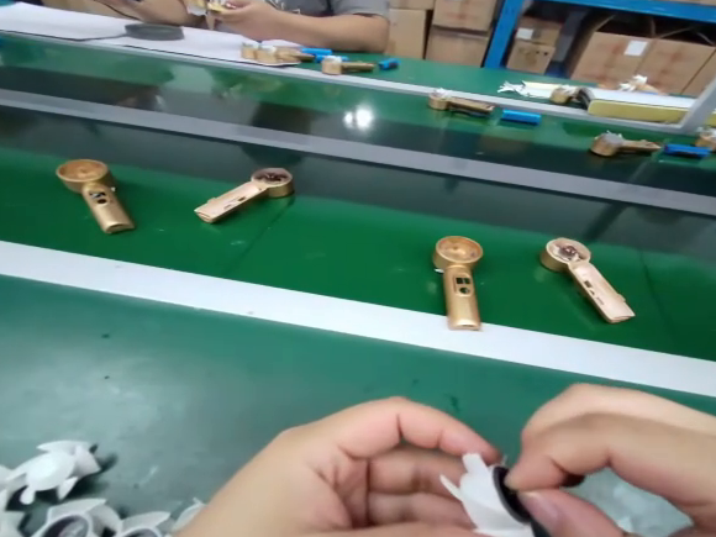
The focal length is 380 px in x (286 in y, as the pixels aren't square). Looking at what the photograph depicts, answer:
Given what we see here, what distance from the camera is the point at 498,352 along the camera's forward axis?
275 millimetres

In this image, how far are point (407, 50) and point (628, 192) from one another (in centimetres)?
190.7

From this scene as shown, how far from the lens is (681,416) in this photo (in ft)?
0.364

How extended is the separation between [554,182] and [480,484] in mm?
562

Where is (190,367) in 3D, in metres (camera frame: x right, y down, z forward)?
(-0.114, 0.091, 0.276)

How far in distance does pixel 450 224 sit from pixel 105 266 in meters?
0.335

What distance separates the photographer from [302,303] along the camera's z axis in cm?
31.5

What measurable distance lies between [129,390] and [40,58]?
38.90 inches

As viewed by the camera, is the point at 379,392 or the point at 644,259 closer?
the point at 379,392

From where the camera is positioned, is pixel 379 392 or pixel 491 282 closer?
pixel 379 392

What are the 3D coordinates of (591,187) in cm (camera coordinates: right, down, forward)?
(34.7, -16.0, 53.5)

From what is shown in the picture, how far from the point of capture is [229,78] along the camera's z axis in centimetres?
89.0

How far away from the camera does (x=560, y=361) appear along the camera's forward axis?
26.5 cm

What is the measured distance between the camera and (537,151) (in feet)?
5.733

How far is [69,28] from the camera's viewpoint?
0.867 m

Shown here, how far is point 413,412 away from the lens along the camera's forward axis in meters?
0.143

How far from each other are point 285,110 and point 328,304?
1183 mm

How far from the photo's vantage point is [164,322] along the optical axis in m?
0.306

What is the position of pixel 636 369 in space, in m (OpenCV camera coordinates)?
(0.201, 0.096, 0.255)

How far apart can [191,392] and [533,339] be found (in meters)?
0.248
